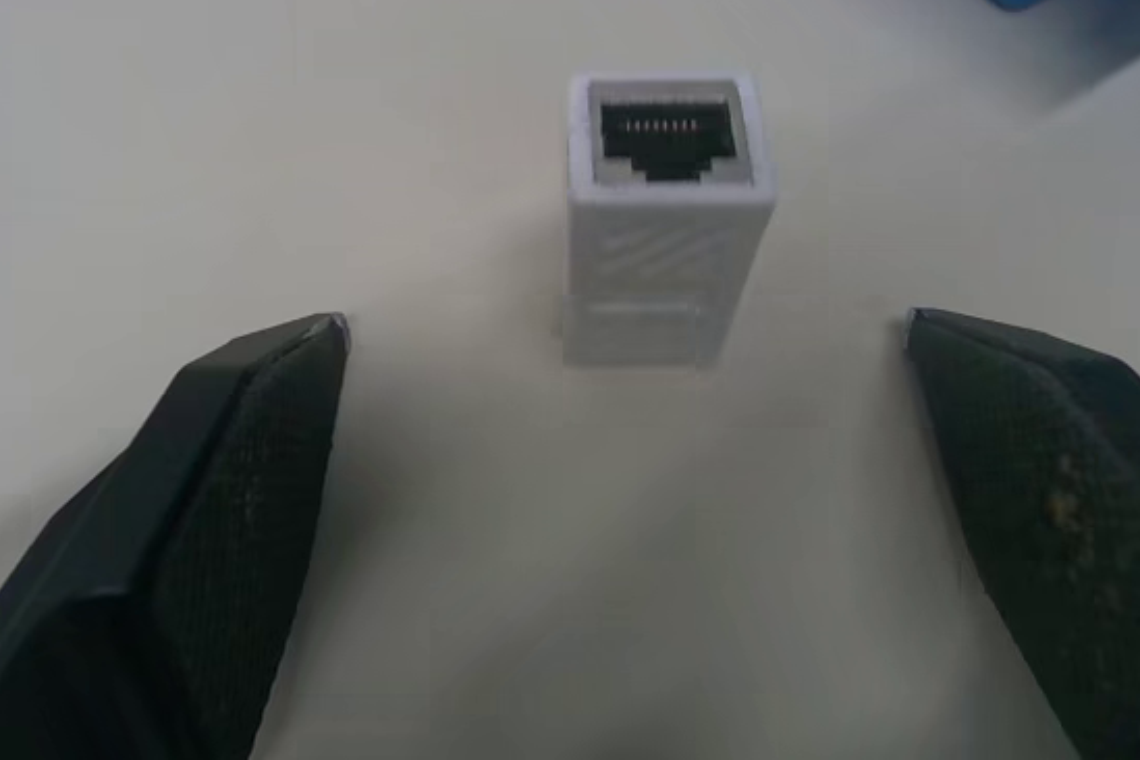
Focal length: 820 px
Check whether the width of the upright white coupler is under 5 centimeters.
Yes.
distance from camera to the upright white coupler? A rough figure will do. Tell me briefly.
I'd say 8 centimeters.
